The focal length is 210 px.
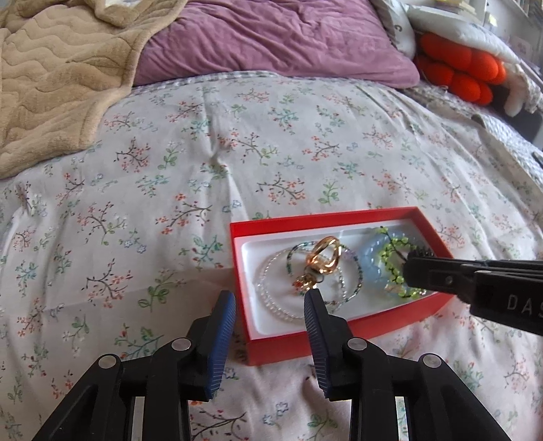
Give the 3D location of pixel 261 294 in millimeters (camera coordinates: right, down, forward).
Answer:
(-7, 46, 169)

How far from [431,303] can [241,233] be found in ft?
0.524

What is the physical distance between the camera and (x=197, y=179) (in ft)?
0.939

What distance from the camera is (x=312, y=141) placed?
348 mm

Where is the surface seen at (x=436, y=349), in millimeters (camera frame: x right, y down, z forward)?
(149, 110, 171)

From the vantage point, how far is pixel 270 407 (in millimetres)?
146

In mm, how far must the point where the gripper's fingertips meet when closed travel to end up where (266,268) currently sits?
53

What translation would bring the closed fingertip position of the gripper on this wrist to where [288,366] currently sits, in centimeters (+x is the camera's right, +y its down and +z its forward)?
(1.2, 6.8, 3.6)

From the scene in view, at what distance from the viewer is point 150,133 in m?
0.315

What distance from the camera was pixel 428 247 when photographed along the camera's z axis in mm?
199

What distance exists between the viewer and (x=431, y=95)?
54.2cm

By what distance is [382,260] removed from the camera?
7.39 inches

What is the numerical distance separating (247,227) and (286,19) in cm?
61.8

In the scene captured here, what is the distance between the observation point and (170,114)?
0.341 m

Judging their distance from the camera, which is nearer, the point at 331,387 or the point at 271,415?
the point at 331,387

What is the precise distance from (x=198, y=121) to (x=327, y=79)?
38.9 cm

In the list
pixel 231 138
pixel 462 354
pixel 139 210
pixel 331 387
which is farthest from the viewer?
pixel 231 138

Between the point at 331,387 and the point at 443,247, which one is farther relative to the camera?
the point at 443,247

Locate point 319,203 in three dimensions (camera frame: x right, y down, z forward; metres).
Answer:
(0.054, -0.028, 0.279)

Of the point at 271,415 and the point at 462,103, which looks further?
the point at 462,103

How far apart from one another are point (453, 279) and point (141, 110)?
45.6cm

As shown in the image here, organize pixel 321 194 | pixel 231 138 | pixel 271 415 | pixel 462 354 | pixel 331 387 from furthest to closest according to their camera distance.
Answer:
1. pixel 231 138
2. pixel 321 194
3. pixel 462 354
4. pixel 271 415
5. pixel 331 387

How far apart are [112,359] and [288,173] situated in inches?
10.99

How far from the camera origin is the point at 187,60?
1.500 ft

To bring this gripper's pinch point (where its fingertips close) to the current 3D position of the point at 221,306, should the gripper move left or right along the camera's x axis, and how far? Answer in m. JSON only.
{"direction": "left", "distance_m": 0.021}

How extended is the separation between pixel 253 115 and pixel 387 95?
1.085 feet

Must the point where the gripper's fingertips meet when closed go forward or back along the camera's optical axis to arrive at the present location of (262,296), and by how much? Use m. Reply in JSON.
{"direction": "forward", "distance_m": 0.038}
